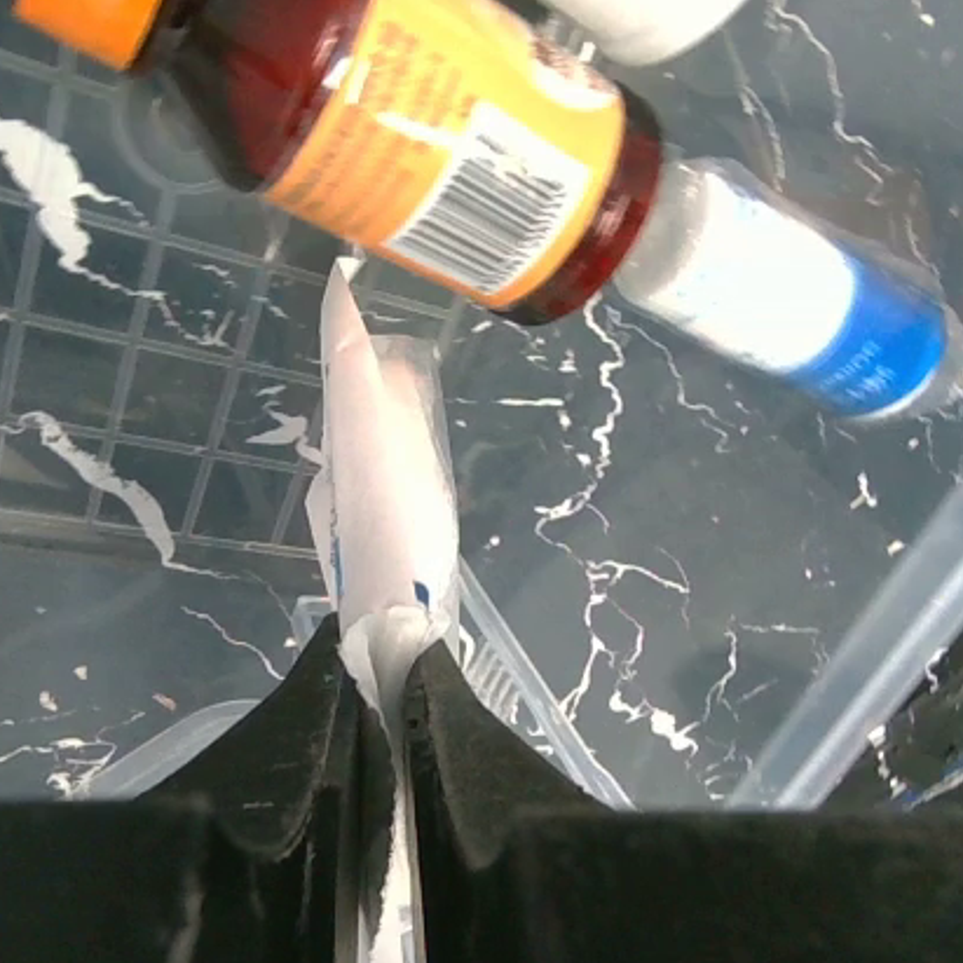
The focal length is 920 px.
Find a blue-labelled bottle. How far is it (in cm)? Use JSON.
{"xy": [788, 308], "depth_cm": 19.4}
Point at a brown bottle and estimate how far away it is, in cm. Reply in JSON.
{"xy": [411, 104], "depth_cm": 13.2}
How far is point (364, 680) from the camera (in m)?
0.12
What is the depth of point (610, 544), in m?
0.26
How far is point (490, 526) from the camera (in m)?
0.24
